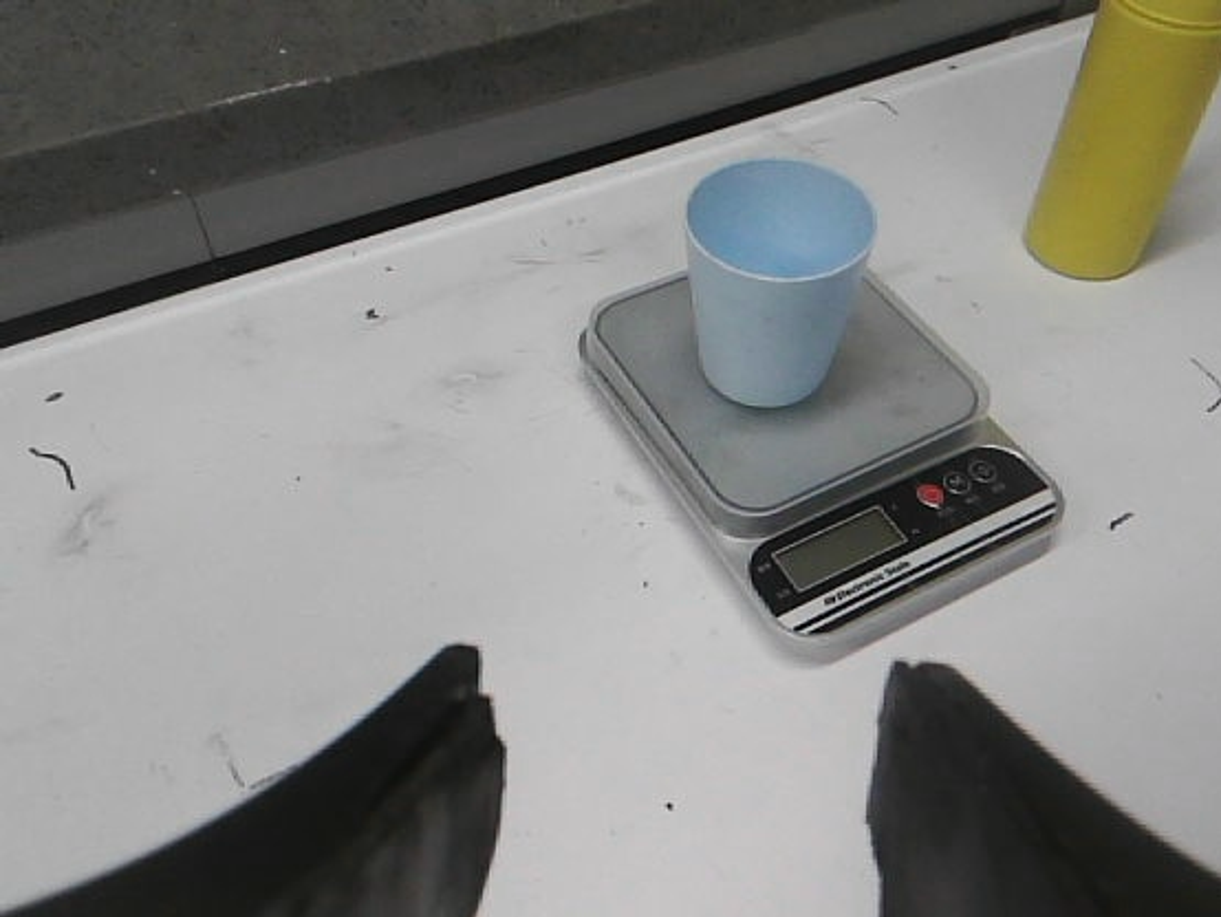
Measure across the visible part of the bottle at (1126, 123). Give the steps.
Actual span ≈ 6.1 cm
Endpoints: (1069, 99), (1186, 150)
Span in pixels = √((1186 - 1069)² + (150 - 99)²) = 128 px
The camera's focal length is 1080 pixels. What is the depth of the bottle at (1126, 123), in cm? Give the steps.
Depth = focal length · actual span / span in pixels = 1080 · 6.1 / 128 = 51.5 cm
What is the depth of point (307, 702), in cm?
41.2
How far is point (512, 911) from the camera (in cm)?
36.6
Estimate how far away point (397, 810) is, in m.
0.087
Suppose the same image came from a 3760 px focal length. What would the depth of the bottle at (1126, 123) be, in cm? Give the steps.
Depth = focal length · actual span / span in pixels = 3760 · 6.1 / 128 = 179.2 cm
